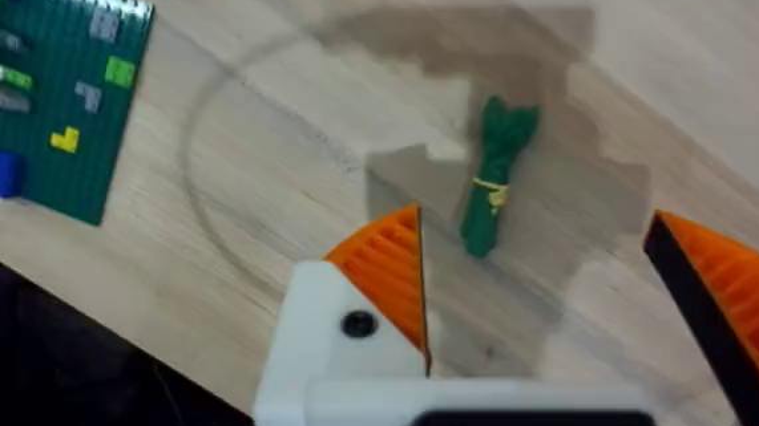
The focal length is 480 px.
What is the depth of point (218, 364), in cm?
37.6
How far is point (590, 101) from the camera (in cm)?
30.9
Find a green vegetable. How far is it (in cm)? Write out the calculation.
Location: (495, 174)
Edge pixels: (476, 256), (512, 109)
Apparent span = √((512 − 476)² + (256 − 109)²) = 151 px
Actual span ≈ 9.7 cm
Distance = focal length × actual span / apparent span = 480 × 9.7 / 151 = 30.8 cm
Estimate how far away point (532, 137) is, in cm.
31.5
